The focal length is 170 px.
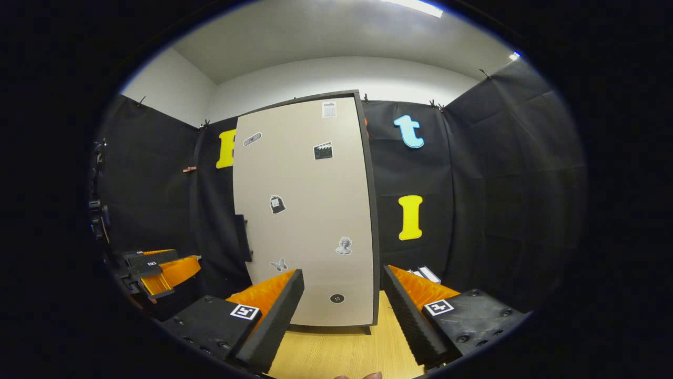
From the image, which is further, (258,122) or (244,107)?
(244,107)

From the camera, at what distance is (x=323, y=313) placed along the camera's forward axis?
0.377m

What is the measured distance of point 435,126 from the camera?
902 mm

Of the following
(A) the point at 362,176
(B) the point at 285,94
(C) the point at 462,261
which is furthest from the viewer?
(B) the point at 285,94

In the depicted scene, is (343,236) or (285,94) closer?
(343,236)

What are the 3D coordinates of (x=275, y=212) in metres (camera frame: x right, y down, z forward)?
(-0.149, 0.051, 0.386)

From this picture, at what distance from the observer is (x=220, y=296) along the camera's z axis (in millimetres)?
753

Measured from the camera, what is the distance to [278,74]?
3.006 ft

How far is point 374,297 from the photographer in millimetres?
371

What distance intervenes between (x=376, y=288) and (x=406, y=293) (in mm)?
355

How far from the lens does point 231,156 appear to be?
0.843 meters

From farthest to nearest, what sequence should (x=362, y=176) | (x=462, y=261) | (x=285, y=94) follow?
(x=285, y=94) > (x=462, y=261) > (x=362, y=176)

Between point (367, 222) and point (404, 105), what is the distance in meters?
1.010

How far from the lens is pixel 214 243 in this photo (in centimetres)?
80.7

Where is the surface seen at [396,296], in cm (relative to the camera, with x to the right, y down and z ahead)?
(4.2, 8.3, 9.3)

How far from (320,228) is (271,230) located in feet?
0.422

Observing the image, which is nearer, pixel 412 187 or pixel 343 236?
pixel 343 236

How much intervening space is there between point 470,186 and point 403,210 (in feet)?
1.446

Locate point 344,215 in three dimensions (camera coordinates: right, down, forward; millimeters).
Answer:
(17, 54, 372)

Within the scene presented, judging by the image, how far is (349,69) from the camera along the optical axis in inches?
39.54

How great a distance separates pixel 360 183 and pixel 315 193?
103 mm

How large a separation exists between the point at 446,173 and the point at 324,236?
0.903 meters

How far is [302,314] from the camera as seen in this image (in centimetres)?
38.1
